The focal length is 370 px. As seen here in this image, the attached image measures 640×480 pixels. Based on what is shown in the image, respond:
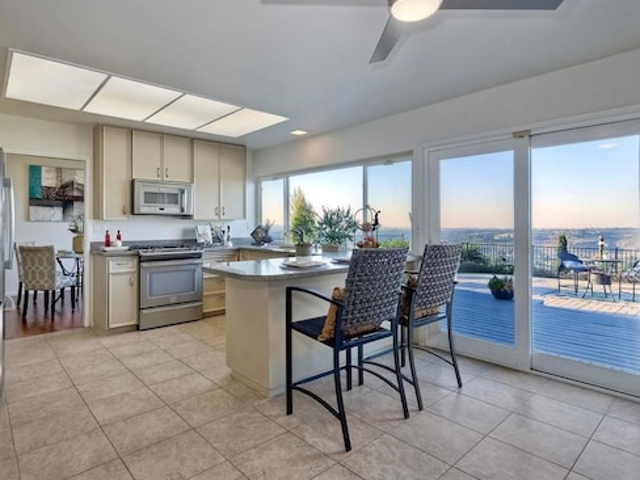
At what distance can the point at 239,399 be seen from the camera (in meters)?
2.58

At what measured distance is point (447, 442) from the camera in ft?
6.91

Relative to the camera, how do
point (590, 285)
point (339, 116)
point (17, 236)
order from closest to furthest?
point (590, 285) → point (339, 116) → point (17, 236)

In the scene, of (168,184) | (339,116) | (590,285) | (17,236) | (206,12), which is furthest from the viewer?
(17,236)

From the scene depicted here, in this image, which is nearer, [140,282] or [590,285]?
[590,285]

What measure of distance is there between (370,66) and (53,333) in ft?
14.2

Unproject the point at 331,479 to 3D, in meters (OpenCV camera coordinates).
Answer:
(0.05, 1.13, 1.80)

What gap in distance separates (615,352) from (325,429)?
216 centimetres

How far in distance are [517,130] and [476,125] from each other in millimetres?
348

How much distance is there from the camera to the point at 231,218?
5.58 meters

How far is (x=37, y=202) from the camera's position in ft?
20.8

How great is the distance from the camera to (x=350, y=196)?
4.70 metres

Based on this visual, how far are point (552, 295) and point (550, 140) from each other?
1224 millimetres

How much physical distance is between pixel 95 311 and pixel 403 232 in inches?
146

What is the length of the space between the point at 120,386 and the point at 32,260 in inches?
130

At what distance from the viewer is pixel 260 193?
5979 millimetres

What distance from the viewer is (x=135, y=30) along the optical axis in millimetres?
2168

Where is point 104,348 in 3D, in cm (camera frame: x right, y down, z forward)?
(-214, 106, 366)

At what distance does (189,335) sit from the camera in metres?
4.09

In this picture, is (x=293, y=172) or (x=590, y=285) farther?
(x=293, y=172)

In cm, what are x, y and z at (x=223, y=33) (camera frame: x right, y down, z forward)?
(-60, -128, 222)

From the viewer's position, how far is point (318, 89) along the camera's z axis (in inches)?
126

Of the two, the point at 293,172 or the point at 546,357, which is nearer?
the point at 546,357
